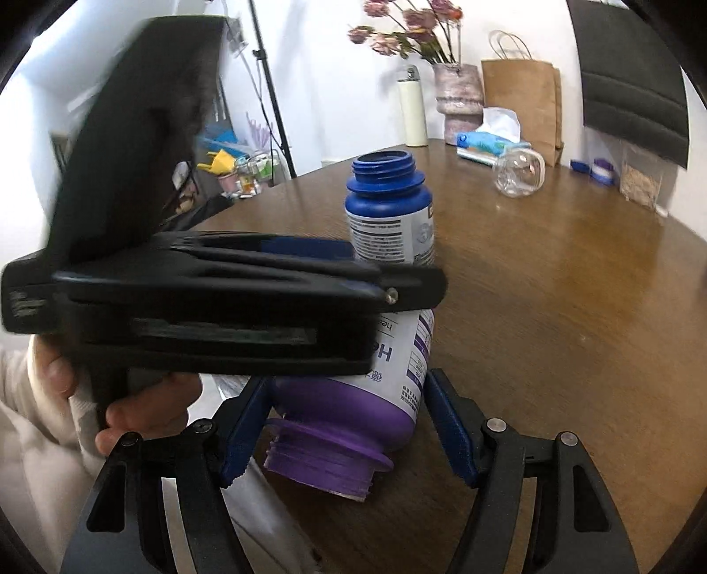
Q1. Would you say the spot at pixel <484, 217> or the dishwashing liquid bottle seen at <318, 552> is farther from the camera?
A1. Dishwashing liquid bottle not found.

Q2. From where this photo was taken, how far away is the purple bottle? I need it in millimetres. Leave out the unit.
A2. 82

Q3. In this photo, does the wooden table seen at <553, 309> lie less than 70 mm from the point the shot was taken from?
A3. No.

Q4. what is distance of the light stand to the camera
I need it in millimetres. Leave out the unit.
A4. 723

